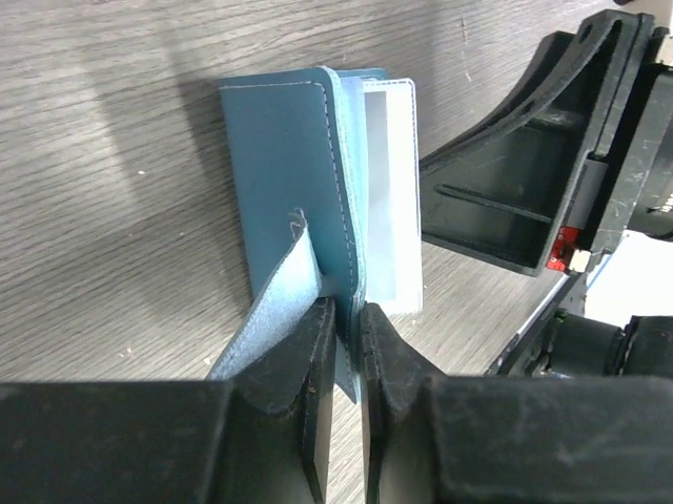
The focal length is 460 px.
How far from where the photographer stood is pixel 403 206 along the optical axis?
15.8cm

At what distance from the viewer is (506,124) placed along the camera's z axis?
0.570 ft

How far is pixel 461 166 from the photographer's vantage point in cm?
18.6

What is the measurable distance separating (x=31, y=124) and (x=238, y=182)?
0.062 meters

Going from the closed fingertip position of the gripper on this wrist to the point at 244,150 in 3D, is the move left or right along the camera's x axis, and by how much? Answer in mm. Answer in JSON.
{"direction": "left", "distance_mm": 33}

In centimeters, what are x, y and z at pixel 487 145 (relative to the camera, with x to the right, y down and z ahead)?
(6.0, -4.2, 17.8)

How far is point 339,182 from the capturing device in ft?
0.419

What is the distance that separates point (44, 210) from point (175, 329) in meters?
0.061

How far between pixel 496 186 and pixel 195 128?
12.0cm

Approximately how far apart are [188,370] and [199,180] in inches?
2.91

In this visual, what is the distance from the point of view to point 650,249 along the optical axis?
0.645 metres

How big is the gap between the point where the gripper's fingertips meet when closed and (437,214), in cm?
7.0

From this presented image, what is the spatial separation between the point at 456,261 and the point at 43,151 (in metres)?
0.251

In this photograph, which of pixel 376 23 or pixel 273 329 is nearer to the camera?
pixel 273 329

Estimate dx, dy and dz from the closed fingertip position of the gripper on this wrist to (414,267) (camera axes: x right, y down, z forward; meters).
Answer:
(0.027, -0.013, 0.017)

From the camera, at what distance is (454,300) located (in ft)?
1.056

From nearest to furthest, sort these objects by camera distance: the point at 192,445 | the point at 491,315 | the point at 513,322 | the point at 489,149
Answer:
the point at 192,445 < the point at 489,149 < the point at 491,315 < the point at 513,322

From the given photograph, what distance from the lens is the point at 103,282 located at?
0.495 feet

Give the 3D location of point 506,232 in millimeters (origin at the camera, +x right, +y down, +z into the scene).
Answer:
(72, -8, 189)

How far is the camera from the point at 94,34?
13.6cm

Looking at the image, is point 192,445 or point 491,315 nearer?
point 192,445

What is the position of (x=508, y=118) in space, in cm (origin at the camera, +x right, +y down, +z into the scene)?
(6.8, -5.3, 17.7)

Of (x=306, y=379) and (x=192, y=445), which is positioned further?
(x=306, y=379)

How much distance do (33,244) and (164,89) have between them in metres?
0.063

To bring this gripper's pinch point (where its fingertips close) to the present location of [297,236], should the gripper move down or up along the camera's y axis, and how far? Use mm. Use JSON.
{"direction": "up", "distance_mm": 23}

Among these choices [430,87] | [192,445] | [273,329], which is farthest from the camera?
[430,87]

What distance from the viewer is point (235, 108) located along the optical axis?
14.8cm
